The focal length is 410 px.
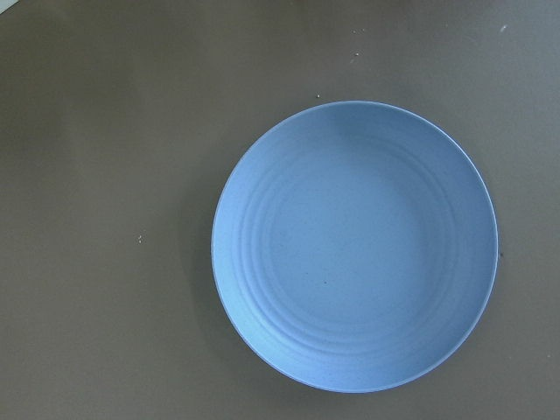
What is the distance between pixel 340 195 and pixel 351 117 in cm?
6.3

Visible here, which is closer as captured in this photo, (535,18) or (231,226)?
(231,226)

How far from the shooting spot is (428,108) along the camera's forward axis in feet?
1.135

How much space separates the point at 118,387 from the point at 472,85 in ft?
1.263

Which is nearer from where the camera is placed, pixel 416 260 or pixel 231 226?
pixel 231 226

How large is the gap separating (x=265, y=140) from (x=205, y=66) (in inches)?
3.34

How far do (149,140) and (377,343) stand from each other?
24.7 cm

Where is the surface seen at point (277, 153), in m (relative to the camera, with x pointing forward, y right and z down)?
(0.321, -0.002, -0.046)

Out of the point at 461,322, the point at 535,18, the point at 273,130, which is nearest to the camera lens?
the point at 273,130

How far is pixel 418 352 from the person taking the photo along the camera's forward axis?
32.7 centimetres

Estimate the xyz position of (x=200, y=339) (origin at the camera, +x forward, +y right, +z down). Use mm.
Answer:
(329, -64, 102)

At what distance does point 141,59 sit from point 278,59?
0.364 ft

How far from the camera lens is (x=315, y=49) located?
0.339 m

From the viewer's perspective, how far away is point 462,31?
34.8 centimetres

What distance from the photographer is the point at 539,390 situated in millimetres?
348

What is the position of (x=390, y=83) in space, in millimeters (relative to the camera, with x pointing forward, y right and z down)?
(344, 93, -109)

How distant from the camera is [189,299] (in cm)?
32.9

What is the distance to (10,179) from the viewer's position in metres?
0.320

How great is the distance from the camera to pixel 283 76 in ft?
1.105

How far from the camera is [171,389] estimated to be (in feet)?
1.072

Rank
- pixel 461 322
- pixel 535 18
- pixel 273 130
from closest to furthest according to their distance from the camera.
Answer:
pixel 273 130, pixel 461 322, pixel 535 18

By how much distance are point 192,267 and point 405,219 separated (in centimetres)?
17.9
